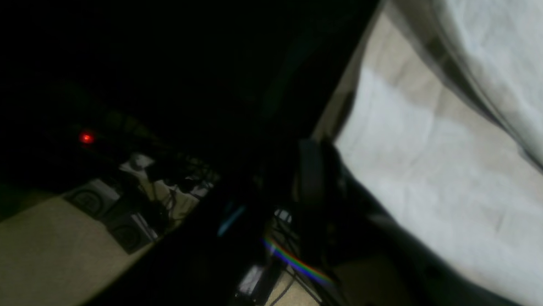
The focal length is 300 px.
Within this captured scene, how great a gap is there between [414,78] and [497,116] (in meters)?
0.06

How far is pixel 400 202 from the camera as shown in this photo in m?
0.17

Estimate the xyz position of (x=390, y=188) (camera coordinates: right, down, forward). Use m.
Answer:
(0.067, 0.020, 0.163)

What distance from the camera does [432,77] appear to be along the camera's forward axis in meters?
0.16

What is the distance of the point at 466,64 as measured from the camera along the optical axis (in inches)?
6.54

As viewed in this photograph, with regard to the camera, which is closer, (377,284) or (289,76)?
(377,284)

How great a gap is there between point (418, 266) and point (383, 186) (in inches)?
4.19

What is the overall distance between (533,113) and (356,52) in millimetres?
130

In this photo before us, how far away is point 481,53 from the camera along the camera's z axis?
6.59 inches

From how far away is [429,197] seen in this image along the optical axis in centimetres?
17.1

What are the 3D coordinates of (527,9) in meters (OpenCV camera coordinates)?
(0.154, -0.087, 0.173)

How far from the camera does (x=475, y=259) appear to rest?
18.1 cm

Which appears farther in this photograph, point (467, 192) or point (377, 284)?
point (467, 192)

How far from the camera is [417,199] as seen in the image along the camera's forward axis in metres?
0.17

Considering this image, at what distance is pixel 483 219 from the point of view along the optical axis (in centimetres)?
18.1

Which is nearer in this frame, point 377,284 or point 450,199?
point 377,284

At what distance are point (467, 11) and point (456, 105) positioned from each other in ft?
0.17

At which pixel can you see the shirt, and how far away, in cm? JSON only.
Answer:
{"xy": [485, 166], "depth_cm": 17.7}
